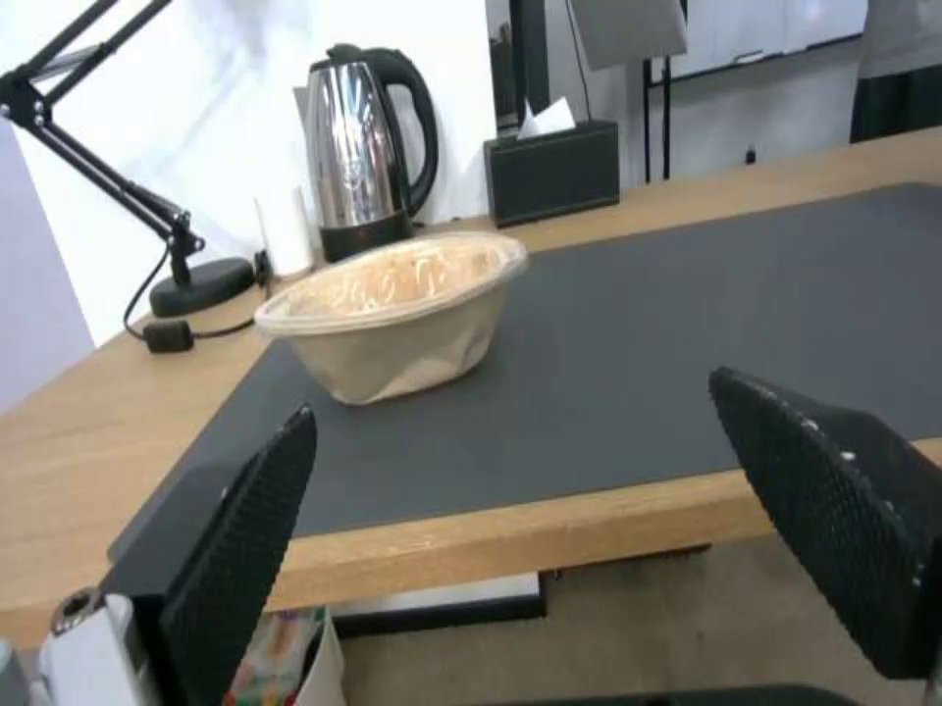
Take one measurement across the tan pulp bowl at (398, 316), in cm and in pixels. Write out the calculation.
Actual span ≈ 12.3 cm
Edges: (380, 248), (419, 389)
Apparent span = sqrt((419 - 380)^2 + (389 - 248)^2) = 146 px
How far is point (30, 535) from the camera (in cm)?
32.8
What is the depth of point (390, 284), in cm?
42.2
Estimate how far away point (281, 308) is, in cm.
37.7
